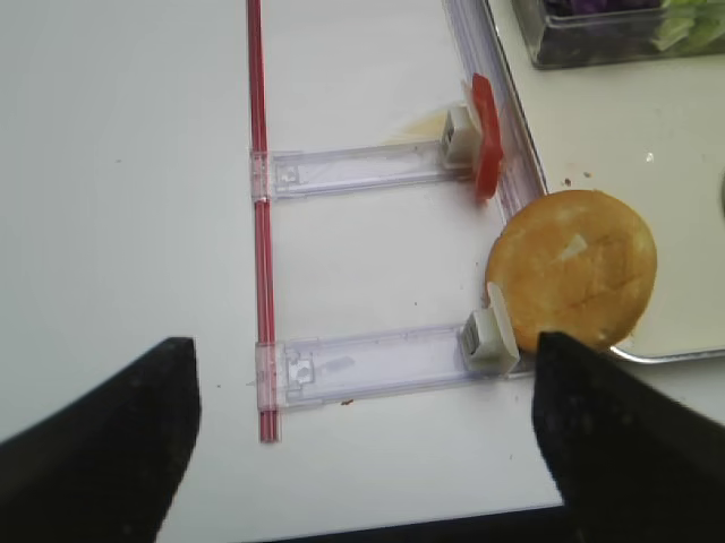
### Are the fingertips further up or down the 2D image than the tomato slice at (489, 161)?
down

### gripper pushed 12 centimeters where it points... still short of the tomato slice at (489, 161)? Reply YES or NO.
YES

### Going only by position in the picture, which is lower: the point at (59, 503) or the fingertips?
the point at (59, 503)

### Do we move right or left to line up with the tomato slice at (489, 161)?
right

